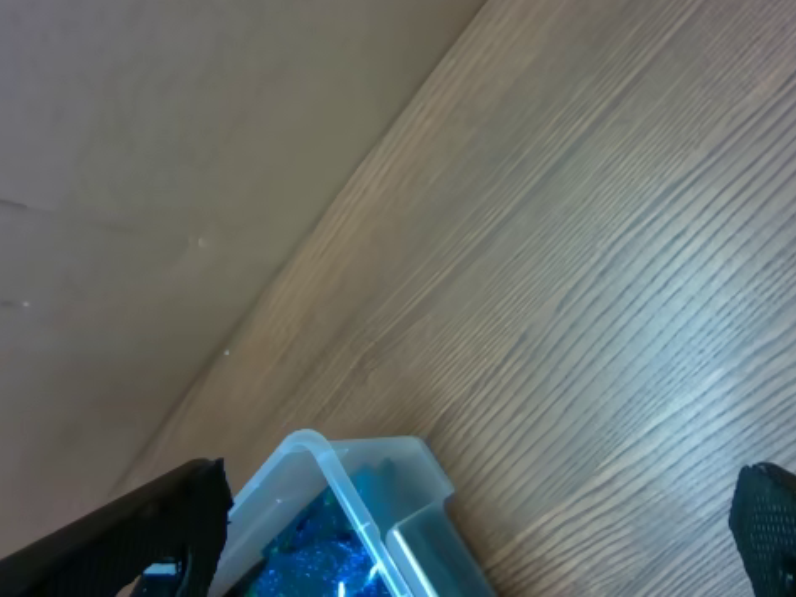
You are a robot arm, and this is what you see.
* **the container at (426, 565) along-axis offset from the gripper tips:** 20.1 cm
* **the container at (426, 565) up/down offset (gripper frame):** 26.9 cm down
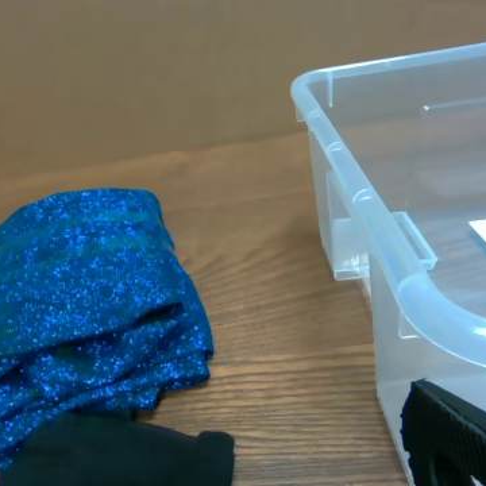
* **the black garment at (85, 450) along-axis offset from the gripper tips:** 8.4 cm
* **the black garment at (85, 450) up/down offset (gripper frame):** 12.2 cm down
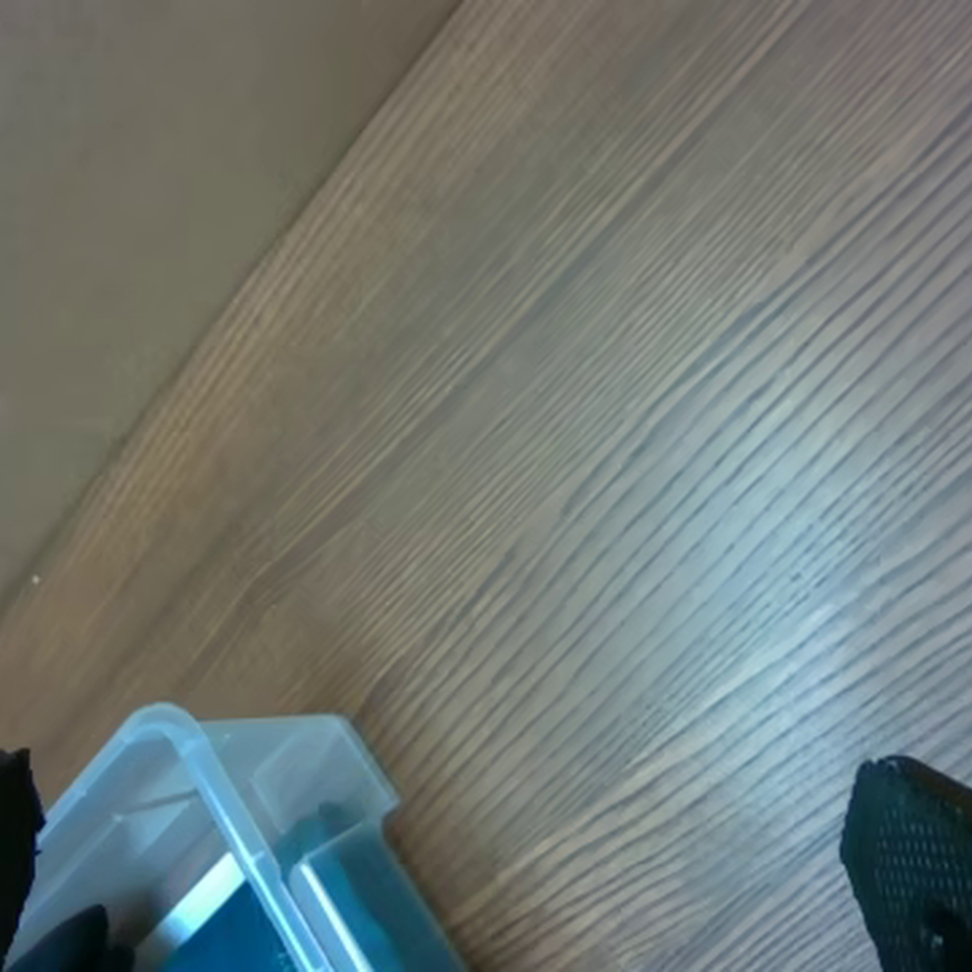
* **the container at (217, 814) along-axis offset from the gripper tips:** 20.5 cm
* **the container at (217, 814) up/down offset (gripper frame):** 21.0 cm down
